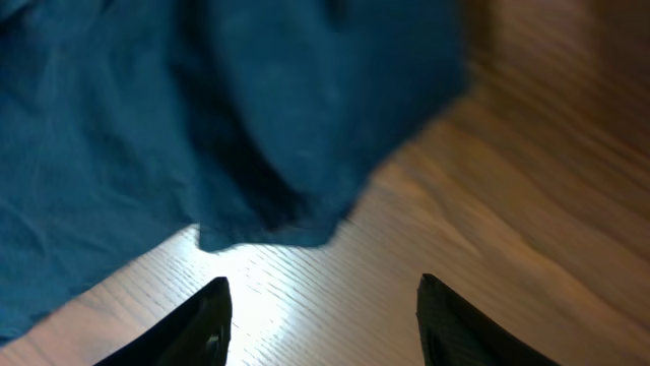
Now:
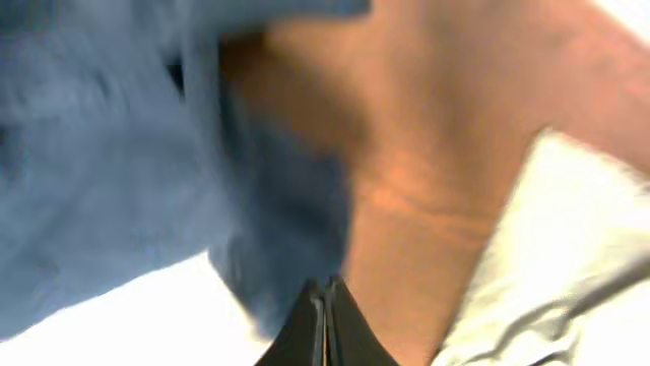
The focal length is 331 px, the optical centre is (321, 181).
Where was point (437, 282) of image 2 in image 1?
out of view
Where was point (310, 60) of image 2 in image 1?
[502, 36]
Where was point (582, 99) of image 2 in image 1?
out of view
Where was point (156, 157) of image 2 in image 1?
[211, 183]
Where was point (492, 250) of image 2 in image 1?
out of view
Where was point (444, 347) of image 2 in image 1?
out of view
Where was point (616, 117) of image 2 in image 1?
out of view
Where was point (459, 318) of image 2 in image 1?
out of view
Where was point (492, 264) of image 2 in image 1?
out of view
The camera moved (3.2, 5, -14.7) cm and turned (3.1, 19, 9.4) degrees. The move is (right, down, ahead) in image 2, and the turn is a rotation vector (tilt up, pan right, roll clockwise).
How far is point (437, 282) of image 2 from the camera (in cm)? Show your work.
In image 1: out of view, so can't triangulate
Depth by eye: about 38.2 cm
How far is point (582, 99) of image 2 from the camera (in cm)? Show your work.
In image 1: out of view, so can't triangulate
Depth by eye: about 39.3 cm
